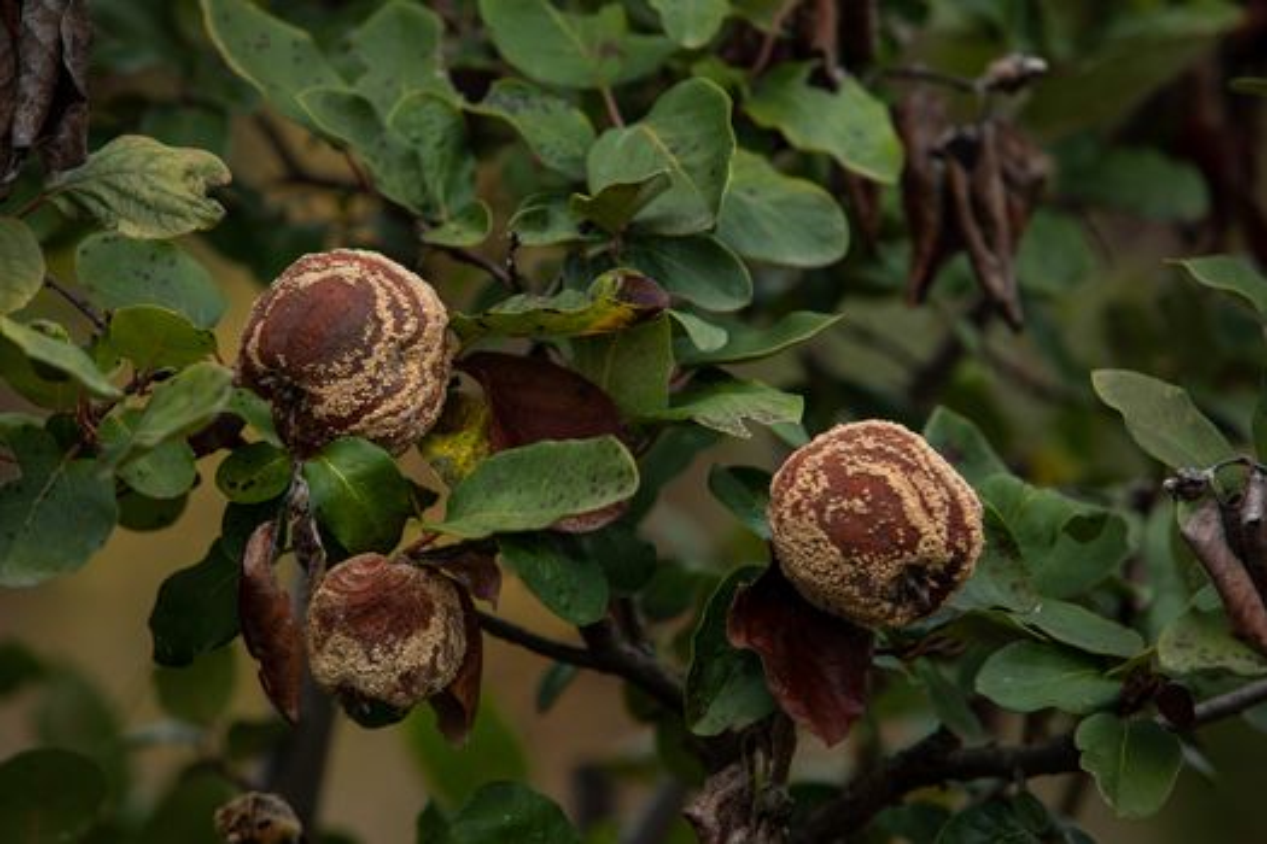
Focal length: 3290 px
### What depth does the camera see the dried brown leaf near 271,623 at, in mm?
Its depth is about 894mm.

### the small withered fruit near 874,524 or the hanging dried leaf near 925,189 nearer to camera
It looks like the small withered fruit is nearer.

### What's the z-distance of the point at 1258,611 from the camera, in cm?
I'd estimate 91.0cm.

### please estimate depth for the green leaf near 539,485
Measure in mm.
I'd say 917mm.

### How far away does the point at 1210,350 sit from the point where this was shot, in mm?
Depth: 1493mm.

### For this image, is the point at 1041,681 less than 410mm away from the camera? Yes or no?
No

